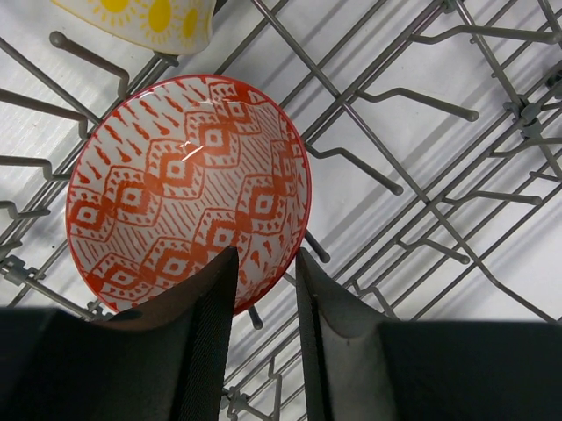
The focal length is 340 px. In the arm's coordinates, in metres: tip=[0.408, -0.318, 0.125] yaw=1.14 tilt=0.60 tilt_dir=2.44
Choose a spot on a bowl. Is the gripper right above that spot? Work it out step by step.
Bowl: at (194, 170)
Going straight down, the gripper lands at: (256, 225)
Offset right in the picture ≈ -0.033 m
Offset up in the picture ≈ 0.026 m
Picture right, in the arm's axes = (cos(yaw), sin(yaw)) = (cos(1.14), sin(1.14)) = (0.418, 0.909)
Picture up, in the arm's axes = (-sin(yaw), cos(yaw)) = (-0.909, 0.418)
Move = offset right × picture right + offset up × picture up = -0.033 × (0.418, 0.909) + 0.026 × (-0.909, 0.418) = (-0.037, -0.019) m
New position = tip + move = (0.408, -0.318) + (-0.037, -0.019) = (0.371, -0.337) m
Distance to move = √((-0.037)² + (-0.019)²) = 0.042 m
Lined up (within 0.02 m)? 0.042 ≥ 0.02, so no
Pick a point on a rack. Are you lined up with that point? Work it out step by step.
Rack: at (434, 201)
Going straight down, the gripper lands at: (256, 225)
Offset right in the picture ≈ 0.149 m
Offset up in the picture ≈ -0.010 m, ignoring height (the point only appears above the landing spot because of the viewpoint)
Picture right, in the arm's axes = (cos(yaw), sin(yaw)) = (cos(1.14), sin(1.14)) = (0.418, 0.909)
Picture up, in the arm's axes = (-sin(yaw), cos(yaw)) = (-0.909, 0.418)
Move = offset right × picture right + offset up × picture up = 0.149 × (0.418, 0.909) + (-0.010) × (-0.909, 0.418) = (0.071, 0.131) m
New position = tip + move = (0.408, -0.318) + (0.071, 0.131) = (0.479, -0.187) m
Distance to move = √(0.071² + 0.131²) = 0.149 m
Lined up (within 0.02 m)? 0.149 ≥ 0.02, so no
